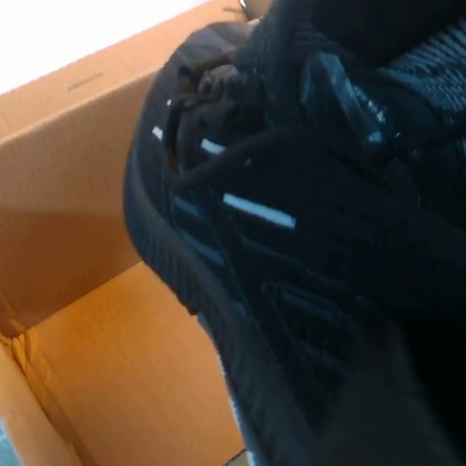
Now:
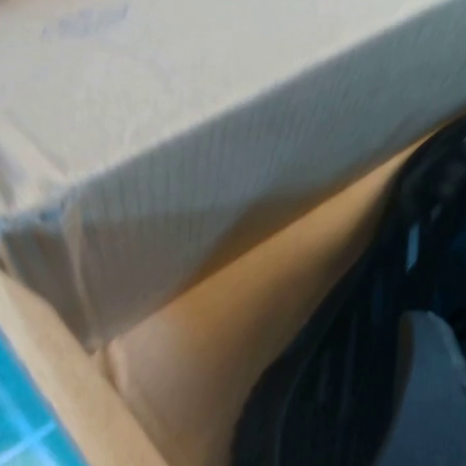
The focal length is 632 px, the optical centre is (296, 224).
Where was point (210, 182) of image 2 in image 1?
[37, 190]
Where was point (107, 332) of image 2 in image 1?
[23, 317]
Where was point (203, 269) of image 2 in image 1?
[85, 275]
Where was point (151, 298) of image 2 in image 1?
[48, 291]
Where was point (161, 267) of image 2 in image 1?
[38, 258]
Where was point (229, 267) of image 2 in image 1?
[113, 281]
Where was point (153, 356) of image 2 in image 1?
[57, 334]
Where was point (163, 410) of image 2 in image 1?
[58, 362]
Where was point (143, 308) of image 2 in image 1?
[45, 299]
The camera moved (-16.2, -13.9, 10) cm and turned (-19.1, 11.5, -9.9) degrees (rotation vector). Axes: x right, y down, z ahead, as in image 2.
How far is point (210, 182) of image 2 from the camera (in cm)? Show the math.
In image 1: (37, 190)
Lens distortion: small
With the camera's turn undone = (37, 190) rotated by (19.1, -11.5, 9.9) degrees = (-130, -121)
Disparity in x = -130 - 210 = -340 px
Pixels from centre = -130 - 296 = -426 px
Depth = (focal length × move right - pixels from centre × move ahead) / disparity = (632 × (-16.2) - (-426) × 10) / (-340) = (-10238.4 - (-4260)) / (-340) = -5978.4 / (-340) = 17.6 cm
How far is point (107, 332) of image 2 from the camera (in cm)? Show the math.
In image 1: (23, 317)
Lens distortion: small
With the camera's turn undone = (23, 317) rotated by (19.1, -11.5, 9.9) degrees = (-147, 35)
Disparity in y = 35 - 332 = -297 px
Pixels from centre = 35 - 224 = -189 px
Depth = (focal length × move down - pixels from centre × move ahead) / disparity = (632 × (-13.9) - (-189) × 10) / (-297) = (-8784.8 - (-1890)) / (-297) = -6894.8 / (-297) = 23.2 cm
